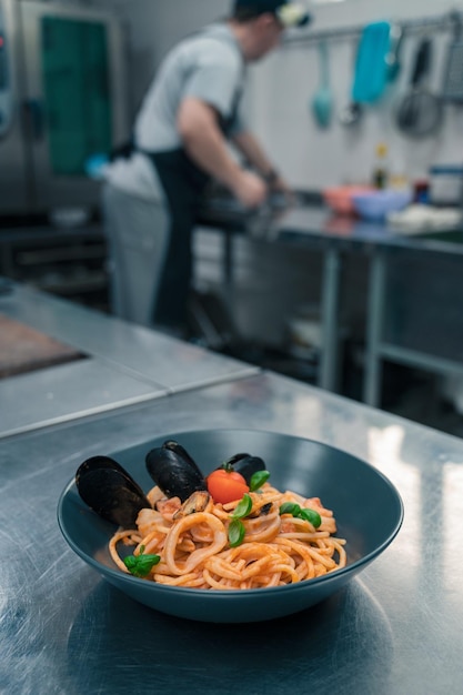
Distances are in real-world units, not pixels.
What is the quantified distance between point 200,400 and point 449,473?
475 millimetres

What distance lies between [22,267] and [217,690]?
341 centimetres

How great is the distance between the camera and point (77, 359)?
153cm

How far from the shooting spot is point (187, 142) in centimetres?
286

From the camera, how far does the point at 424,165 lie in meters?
3.45

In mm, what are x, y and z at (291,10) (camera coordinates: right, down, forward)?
(242, -1360, 2838)

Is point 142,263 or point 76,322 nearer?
point 76,322

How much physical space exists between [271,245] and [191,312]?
657 millimetres

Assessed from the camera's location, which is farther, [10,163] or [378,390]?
[10,163]

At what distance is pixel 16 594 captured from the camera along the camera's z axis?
2.43 feet

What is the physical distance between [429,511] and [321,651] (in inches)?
12.1

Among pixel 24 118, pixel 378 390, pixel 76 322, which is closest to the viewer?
pixel 76 322

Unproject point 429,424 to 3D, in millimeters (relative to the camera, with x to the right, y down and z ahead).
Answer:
(839, 328, 2984)

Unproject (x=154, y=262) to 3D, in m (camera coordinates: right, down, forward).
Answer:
(-0.35, -0.38, 3.18)

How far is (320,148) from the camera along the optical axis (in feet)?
12.8

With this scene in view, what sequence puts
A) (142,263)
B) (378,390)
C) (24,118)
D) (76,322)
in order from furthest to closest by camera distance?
(24,118) > (142,263) > (378,390) > (76,322)

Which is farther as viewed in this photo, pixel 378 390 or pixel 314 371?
pixel 314 371

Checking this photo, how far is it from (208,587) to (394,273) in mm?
2055

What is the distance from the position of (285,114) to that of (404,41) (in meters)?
0.86

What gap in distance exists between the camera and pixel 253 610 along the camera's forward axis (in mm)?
631

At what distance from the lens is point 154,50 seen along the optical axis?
463 cm

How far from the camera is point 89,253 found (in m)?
4.00

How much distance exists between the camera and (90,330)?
175cm
